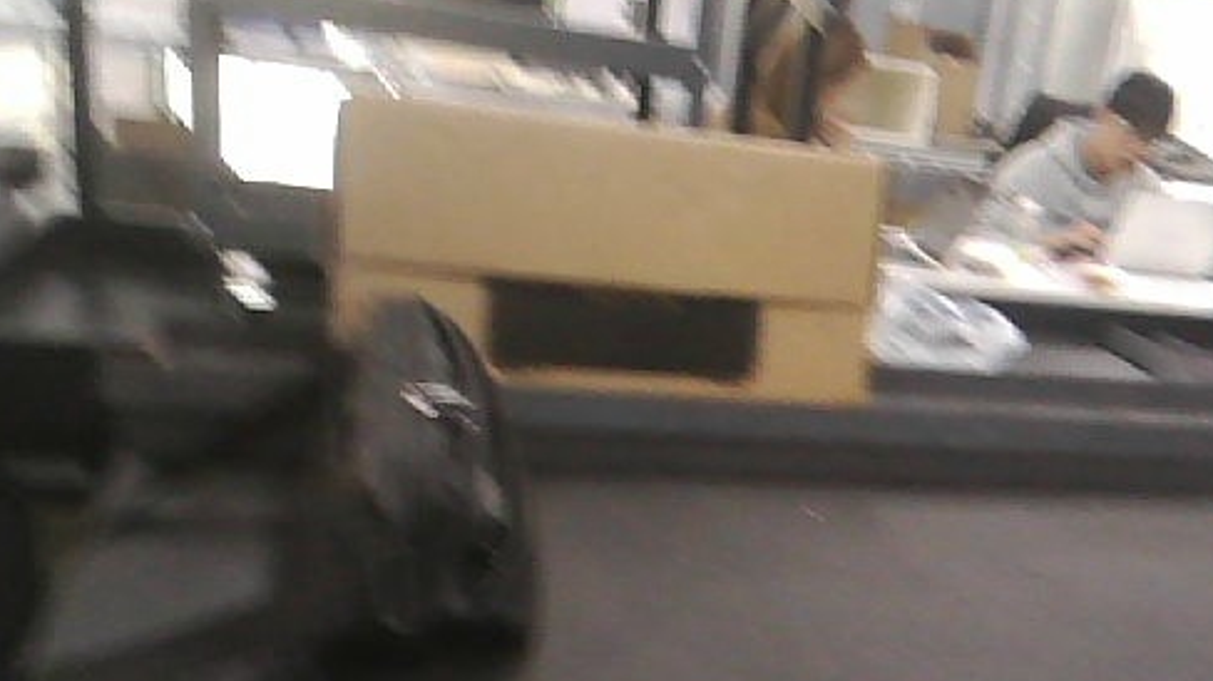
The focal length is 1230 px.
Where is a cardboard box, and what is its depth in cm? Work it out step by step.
Position in the image: (476, 192)
Opposite edges: (336, 179), (876, 232)
Size in pixels = √((876 − 336)² + (232 − 179)²) = 543 px
Actual size ≈ 46.1 cm
Depth = focal length × actual size / size in pixels = 1230 × 46.1 / 543 = 104.4 cm
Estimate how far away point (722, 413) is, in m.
1.10
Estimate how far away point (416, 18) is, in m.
1.57
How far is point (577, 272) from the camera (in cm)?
104.1
